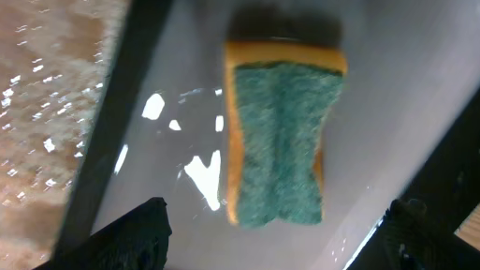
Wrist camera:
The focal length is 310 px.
Question: Relative to my fingertips, how far to the side is the sponge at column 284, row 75?
Answer: 0.4 cm to the right

Question: Is it an upward or downward move in the gripper's image to point at the sponge?
Answer: up

Question: Along the approach direction, how far is the sponge past the fingertips?
Answer: around 5.1 cm

